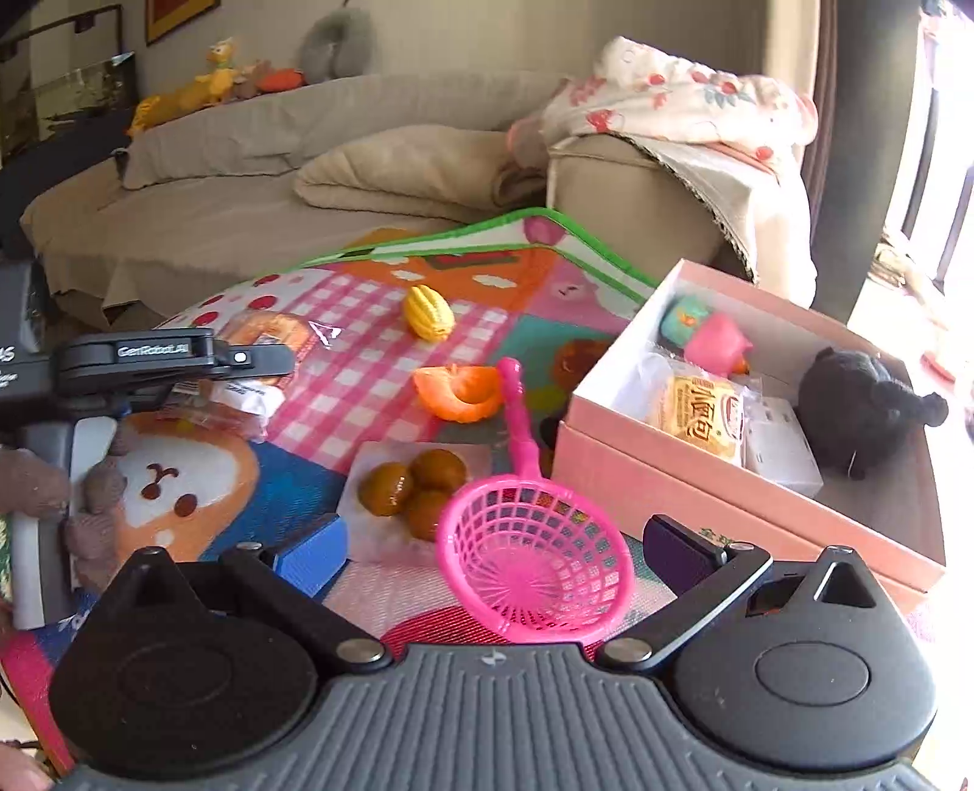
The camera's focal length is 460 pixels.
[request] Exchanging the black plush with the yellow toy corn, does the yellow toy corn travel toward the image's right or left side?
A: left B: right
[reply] B
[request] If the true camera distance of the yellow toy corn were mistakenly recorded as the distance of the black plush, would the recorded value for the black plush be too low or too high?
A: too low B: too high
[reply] B
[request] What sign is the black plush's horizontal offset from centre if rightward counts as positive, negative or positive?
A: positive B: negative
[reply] A
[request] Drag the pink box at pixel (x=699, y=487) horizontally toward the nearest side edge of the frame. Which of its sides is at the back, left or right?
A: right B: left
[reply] B
